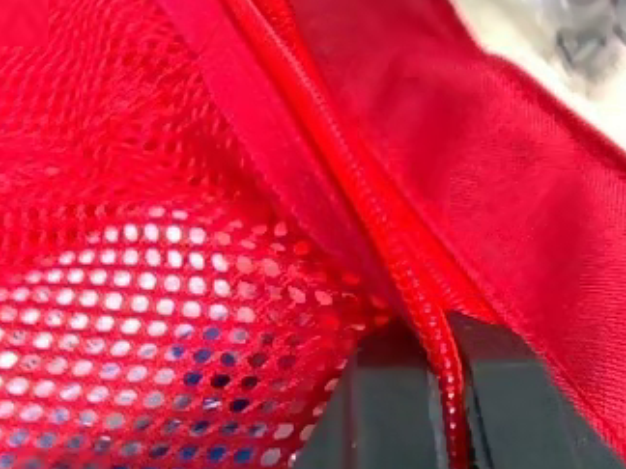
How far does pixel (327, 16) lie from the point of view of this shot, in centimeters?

14.3 cm.

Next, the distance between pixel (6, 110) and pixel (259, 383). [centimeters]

Roughly 6.8 cm.

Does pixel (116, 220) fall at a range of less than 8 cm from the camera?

no

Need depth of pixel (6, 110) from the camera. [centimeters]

I'd estimate 13.1 cm.

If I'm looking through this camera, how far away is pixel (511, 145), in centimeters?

Pixel (511, 145) sits about 13.4 cm away.

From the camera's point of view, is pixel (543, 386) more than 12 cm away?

no

